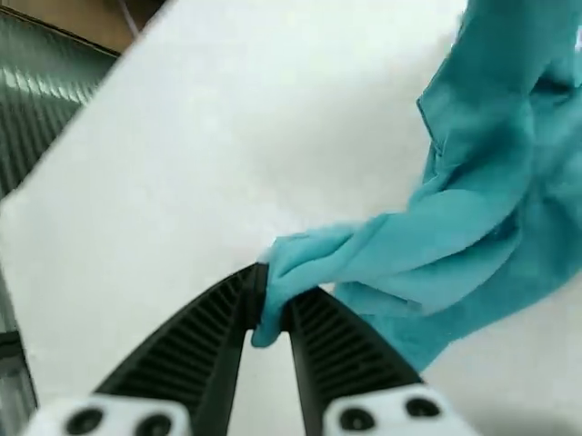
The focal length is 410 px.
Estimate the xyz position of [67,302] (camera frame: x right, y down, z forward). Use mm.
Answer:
(-259, 97, 478)

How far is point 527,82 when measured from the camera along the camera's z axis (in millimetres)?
175

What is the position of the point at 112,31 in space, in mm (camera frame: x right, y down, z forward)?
(-545, -573, 1259)

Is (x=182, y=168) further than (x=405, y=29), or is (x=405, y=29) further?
(x=182, y=168)

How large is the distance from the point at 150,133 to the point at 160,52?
0.089 meters

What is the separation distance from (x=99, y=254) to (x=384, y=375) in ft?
1.434

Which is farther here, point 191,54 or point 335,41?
point 191,54

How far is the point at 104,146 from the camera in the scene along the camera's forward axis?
1.553ft

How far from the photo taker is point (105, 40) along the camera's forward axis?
1.203 metres

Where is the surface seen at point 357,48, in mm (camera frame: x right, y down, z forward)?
(53, -134, 325)

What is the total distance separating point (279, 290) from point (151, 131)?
365 mm

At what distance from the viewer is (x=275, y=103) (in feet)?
1.176

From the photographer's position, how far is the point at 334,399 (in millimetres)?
81

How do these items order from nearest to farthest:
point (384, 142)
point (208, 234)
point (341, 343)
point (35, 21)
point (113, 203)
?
point (341, 343) → point (384, 142) → point (208, 234) → point (113, 203) → point (35, 21)

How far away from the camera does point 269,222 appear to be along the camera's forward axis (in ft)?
1.139

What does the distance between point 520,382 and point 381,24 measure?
26.7cm

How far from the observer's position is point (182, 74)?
42.2cm

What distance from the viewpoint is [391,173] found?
299 mm

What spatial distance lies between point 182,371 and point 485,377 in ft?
0.760

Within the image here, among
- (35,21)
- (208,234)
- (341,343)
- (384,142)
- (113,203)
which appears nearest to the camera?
(341,343)

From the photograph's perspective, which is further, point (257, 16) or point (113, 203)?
point (113, 203)

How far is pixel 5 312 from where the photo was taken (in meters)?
0.557

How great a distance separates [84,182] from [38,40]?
30.10 inches
